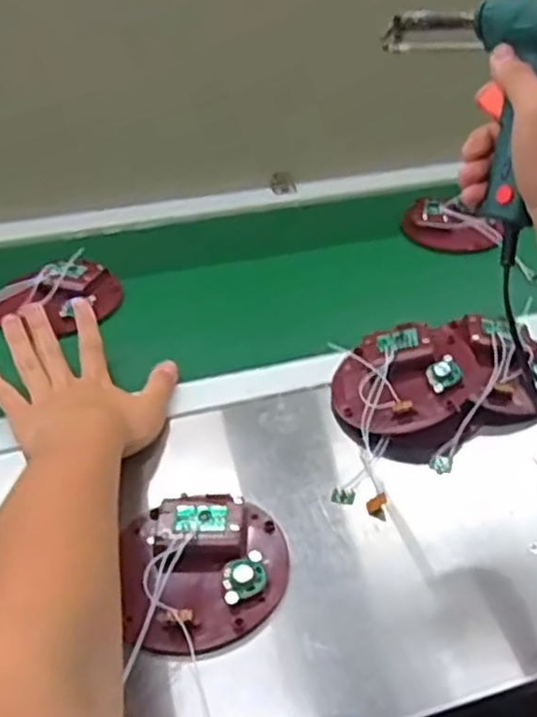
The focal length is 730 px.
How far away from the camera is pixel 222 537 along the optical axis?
0.505 m

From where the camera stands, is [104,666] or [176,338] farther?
[176,338]

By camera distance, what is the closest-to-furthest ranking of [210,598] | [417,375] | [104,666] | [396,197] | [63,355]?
[104,666] → [210,598] → [417,375] → [63,355] → [396,197]

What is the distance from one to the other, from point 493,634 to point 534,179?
0.446 m

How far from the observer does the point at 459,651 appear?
670mm

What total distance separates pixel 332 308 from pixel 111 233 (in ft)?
0.890

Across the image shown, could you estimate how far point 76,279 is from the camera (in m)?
0.777

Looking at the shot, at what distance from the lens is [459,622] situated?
2.234 feet

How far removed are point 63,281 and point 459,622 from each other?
0.517 m

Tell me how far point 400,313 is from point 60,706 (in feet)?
2.183

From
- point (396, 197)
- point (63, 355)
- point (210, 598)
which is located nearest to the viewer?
point (210, 598)

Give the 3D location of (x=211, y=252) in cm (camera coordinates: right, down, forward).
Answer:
(-6.5, -12.6, 89.9)

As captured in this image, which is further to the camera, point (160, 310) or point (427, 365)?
point (160, 310)

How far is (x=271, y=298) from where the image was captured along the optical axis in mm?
902

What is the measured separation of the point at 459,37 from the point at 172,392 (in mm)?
360

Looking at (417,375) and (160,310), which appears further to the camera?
(160,310)

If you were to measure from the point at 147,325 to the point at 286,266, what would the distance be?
0.588ft

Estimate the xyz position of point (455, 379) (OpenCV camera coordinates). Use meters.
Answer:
(0.154, 0.017, 0.588)

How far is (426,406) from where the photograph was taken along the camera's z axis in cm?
58.1

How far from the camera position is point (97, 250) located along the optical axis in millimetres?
879

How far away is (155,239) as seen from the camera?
89.0 centimetres

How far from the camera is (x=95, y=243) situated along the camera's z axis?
0.881 metres

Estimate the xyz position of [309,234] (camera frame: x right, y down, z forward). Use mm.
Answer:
(52, -149, 888)
